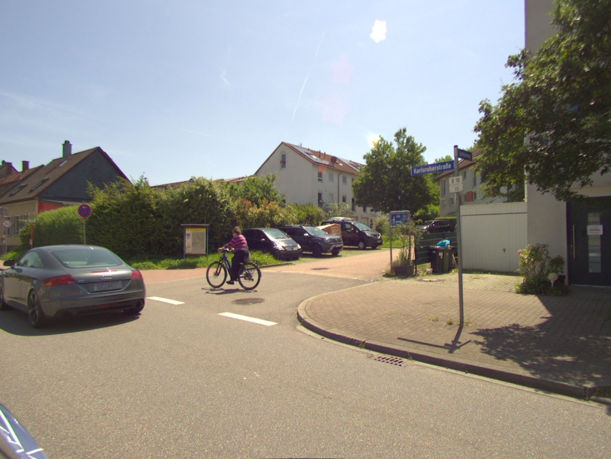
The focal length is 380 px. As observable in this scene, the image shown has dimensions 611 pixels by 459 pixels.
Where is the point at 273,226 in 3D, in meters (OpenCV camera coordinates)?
(-1.89, -0.18, 22.77)

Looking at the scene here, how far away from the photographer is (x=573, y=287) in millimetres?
8816

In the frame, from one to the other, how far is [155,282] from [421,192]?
38034 millimetres

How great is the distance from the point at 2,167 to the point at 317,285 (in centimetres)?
5710

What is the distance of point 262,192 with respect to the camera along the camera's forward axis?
98.3 feet

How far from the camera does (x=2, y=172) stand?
48977 millimetres

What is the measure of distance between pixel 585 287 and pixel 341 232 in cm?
1574

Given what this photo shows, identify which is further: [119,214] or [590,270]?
[119,214]

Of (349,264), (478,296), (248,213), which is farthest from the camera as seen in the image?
(248,213)

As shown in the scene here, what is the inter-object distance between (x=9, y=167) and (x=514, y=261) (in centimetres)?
5589

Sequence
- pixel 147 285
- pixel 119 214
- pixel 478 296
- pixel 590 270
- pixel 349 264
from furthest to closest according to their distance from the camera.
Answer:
pixel 119 214 → pixel 349 264 → pixel 590 270 → pixel 478 296 → pixel 147 285

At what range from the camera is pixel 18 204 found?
33.2 m

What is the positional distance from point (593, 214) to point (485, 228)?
4.88 metres

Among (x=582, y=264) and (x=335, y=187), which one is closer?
(x=582, y=264)

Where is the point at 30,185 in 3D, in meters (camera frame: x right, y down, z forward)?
(-25.91, -3.99, 35.87)

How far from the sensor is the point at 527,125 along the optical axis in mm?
6788

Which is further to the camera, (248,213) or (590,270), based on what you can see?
(248,213)

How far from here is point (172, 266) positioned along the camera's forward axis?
16.4 m

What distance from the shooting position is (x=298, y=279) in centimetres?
1216

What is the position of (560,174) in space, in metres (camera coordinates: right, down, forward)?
(3.81, -0.79, 5.70)

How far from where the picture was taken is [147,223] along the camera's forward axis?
58.2ft

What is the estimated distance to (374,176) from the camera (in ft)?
139

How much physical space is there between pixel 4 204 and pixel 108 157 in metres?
9.75
